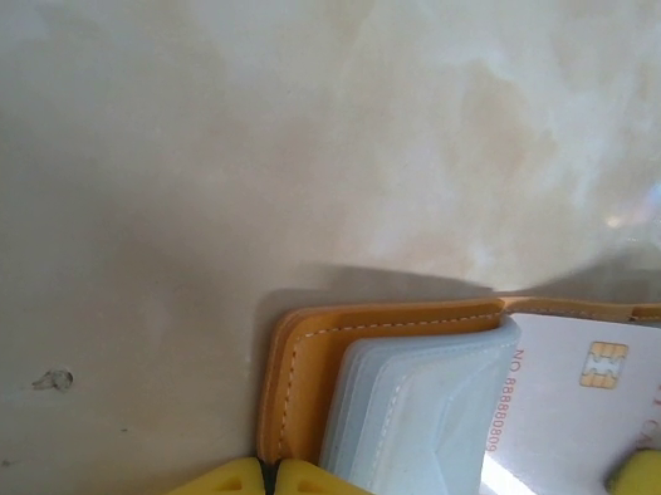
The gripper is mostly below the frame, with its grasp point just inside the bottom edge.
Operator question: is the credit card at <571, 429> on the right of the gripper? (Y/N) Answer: Y
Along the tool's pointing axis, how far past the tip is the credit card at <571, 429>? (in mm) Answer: 24mm
